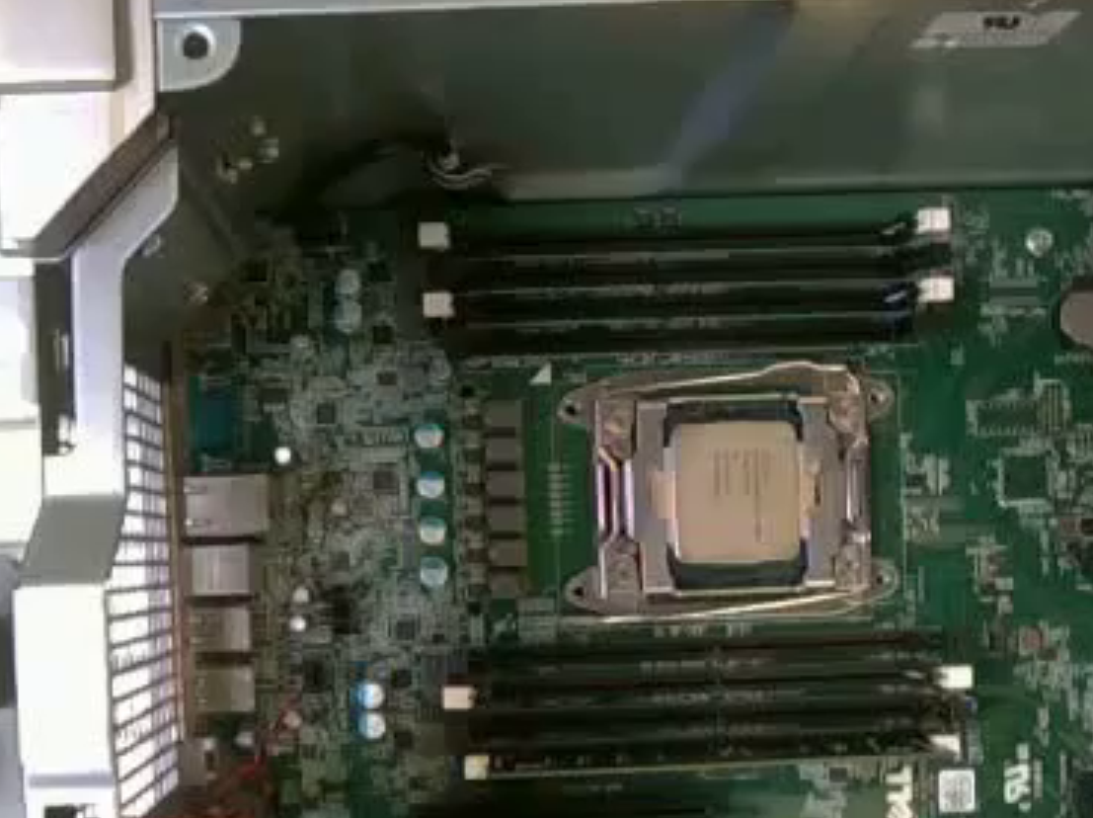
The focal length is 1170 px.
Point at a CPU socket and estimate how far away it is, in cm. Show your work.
Pixel: (730, 475)
Edges: (596, 493), (865, 486)
Span in the image = √((865 − 596)² + (493 − 486)²) = 269 px
Real span ≈ 8.2 cm
Distance = focal length × real span ÷ span in the image = 1170 × 8.2 ÷ 269 = 35.7 cm
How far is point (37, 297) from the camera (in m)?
0.223
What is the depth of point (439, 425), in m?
0.355
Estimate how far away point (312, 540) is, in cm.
35.8
